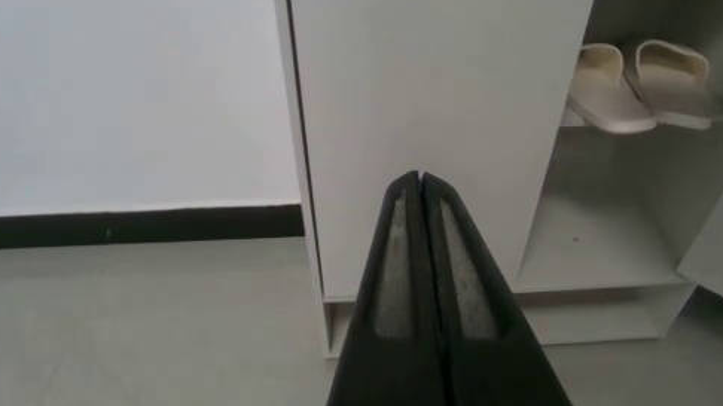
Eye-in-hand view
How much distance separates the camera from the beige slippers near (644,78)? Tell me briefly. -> 22.9 in or so.
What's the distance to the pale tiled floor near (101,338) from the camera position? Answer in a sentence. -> I'd say 30.5 in.
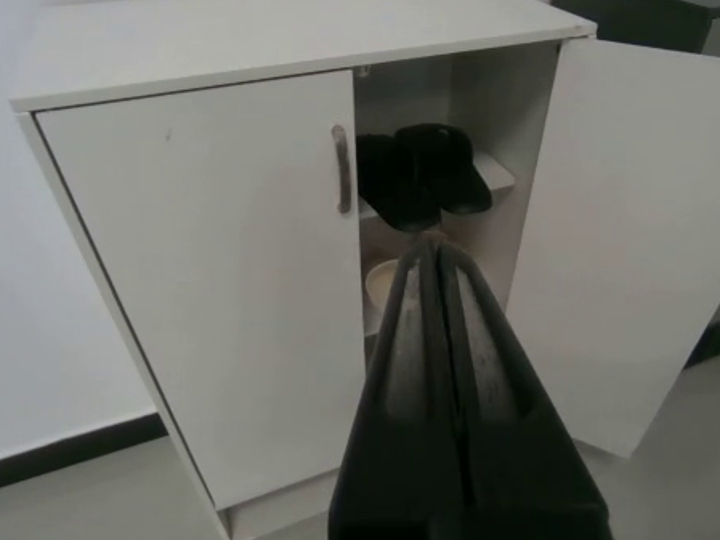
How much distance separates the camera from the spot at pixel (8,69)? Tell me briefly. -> 24.4 in or so.
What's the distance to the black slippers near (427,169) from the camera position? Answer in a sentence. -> I'd say 26.9 in.
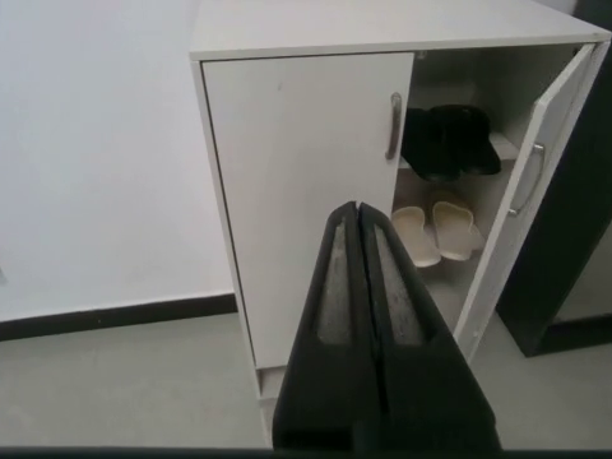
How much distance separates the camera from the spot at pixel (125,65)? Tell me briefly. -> 28.7 in or so.
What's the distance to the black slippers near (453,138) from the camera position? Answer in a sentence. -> I'd say 28.0 in.
